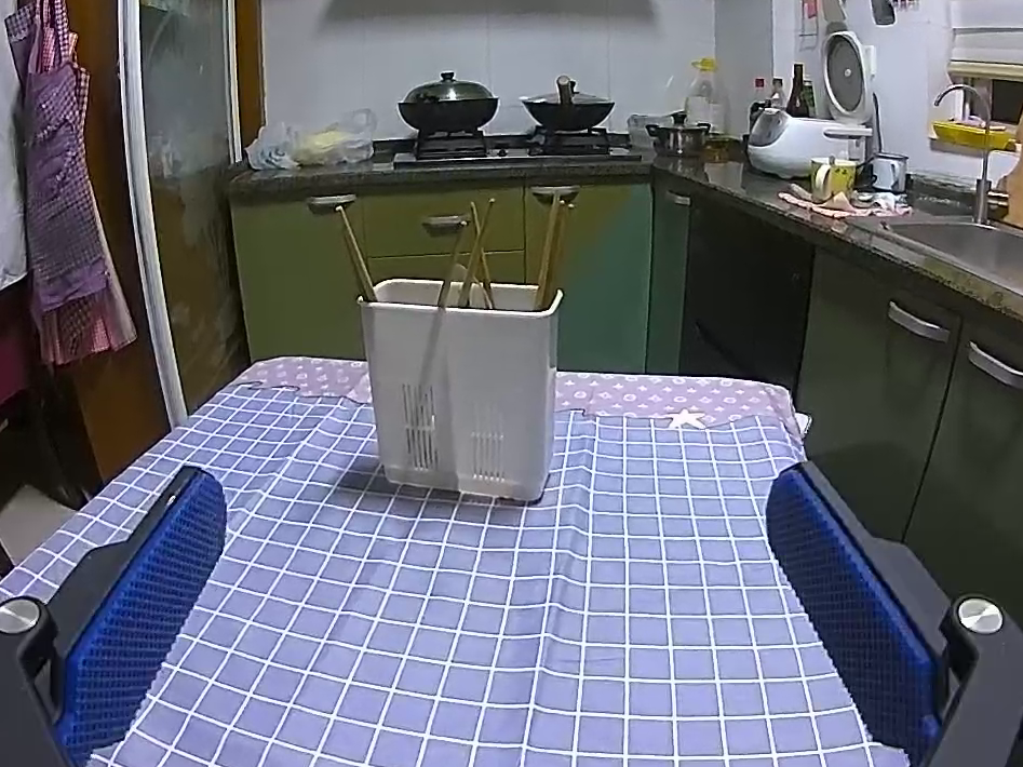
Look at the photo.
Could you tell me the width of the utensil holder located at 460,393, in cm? 14.3
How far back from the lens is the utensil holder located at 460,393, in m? 0.489
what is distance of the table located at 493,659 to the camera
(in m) 0.350
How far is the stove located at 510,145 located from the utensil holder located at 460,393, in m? 1.720
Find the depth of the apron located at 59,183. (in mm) 1197
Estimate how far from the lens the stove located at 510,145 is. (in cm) 211.6
